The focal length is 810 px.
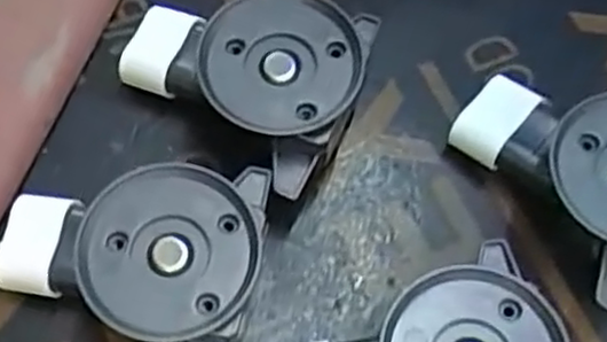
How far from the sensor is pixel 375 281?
216mm

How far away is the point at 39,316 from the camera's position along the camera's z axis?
0.207 meters

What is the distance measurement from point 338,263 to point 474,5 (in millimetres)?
94

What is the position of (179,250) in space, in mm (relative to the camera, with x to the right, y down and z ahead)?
(-29, 19, 189)

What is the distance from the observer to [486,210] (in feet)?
0.742

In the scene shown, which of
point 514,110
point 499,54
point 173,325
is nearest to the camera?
point 173,325

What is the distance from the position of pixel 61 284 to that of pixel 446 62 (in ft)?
0.429

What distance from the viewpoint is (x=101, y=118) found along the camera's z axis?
0.754ft

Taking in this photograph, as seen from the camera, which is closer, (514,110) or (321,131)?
(321,131)

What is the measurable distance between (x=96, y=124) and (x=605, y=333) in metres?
0.151

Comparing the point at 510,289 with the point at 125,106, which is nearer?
the point at 510,289

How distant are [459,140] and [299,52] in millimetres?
53

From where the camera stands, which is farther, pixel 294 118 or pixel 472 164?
pixel 472 164

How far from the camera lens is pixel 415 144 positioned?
9.24 inches

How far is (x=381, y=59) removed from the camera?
0.781 feet

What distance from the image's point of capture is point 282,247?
0.220m

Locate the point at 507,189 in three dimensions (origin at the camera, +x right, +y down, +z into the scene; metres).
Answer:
(0.057, 0.005, 0.227)

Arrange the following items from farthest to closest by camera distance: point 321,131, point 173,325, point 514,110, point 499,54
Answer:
point 499,54 > point 514,110 > point 321,131 > point 173,325

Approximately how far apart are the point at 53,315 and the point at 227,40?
0.085m

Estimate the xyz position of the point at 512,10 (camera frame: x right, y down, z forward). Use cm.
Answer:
(6.5, -5.0, 25.6)

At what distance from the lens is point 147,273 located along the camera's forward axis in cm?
18.7

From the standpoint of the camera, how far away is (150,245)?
18.9 cm

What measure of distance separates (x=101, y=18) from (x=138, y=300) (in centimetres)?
9.6
